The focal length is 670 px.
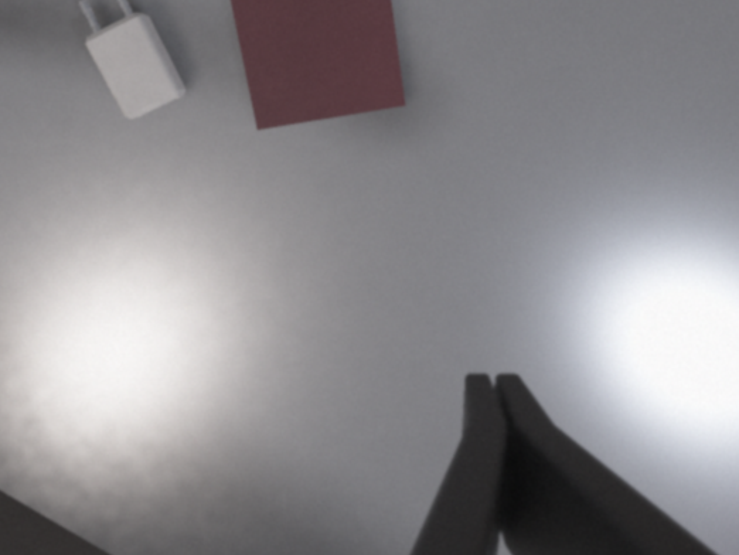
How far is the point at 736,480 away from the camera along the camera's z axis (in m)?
0.45

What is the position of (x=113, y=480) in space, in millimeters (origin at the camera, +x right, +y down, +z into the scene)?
(-173, 137, 452)

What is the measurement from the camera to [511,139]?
37.7cm

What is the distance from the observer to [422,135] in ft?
1.24

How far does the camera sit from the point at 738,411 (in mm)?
434

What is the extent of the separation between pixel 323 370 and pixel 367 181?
123mm

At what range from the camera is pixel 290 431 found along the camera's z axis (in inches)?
17.28

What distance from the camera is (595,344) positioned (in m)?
0.42

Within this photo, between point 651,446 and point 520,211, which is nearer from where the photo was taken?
point 520,211

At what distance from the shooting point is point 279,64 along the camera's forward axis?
356mm

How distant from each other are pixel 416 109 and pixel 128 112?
15.5 centimetres

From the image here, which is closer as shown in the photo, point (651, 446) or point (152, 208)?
point (152, 208)

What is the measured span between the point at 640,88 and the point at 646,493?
26.3 cm

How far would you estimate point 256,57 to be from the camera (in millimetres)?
355

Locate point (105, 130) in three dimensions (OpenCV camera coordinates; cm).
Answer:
(-14.8, -8.2, 37.5)

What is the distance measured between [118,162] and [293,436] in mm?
203
